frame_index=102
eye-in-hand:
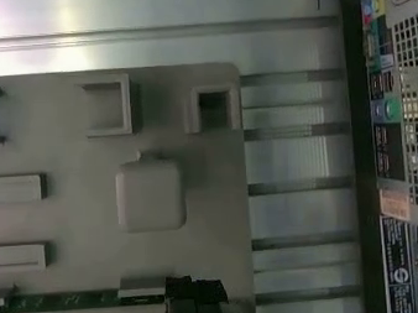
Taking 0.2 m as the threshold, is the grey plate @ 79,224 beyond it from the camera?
yes
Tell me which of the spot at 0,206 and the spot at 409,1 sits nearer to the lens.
the spot at 409,1
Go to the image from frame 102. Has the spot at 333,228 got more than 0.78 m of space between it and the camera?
no
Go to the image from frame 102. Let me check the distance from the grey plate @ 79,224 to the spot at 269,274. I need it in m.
approx. 0.141 m
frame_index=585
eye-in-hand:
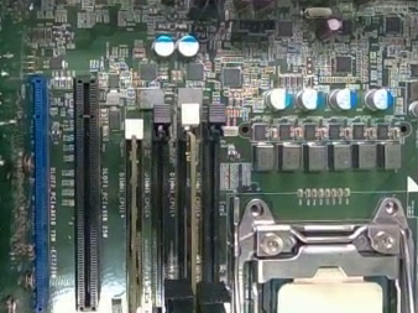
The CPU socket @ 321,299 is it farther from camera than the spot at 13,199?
yes
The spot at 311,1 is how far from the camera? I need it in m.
approx. 0.199 m
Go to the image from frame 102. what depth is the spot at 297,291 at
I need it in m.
approx. 0.371 m
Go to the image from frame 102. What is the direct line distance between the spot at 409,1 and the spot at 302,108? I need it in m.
approx. 0.105 m
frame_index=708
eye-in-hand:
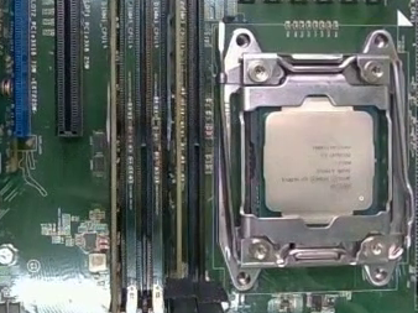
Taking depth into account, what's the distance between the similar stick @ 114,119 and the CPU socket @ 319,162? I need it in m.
approx. 0.080 m
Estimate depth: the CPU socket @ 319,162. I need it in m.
approx. 0.195 m
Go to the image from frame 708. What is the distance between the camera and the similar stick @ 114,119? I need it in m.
approx. 0.179 m
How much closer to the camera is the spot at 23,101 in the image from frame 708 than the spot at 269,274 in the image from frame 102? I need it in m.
0.189 m
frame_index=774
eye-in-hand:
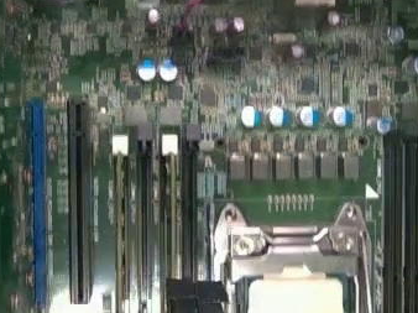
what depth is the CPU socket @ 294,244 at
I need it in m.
approx. 0.230 m
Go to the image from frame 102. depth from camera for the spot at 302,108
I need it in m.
approx. 0.364 m
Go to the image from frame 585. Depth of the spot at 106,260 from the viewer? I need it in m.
approx. 0.198 m
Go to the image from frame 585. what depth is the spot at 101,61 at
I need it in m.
approx. 0.190 m
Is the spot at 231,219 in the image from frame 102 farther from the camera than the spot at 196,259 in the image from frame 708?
yes
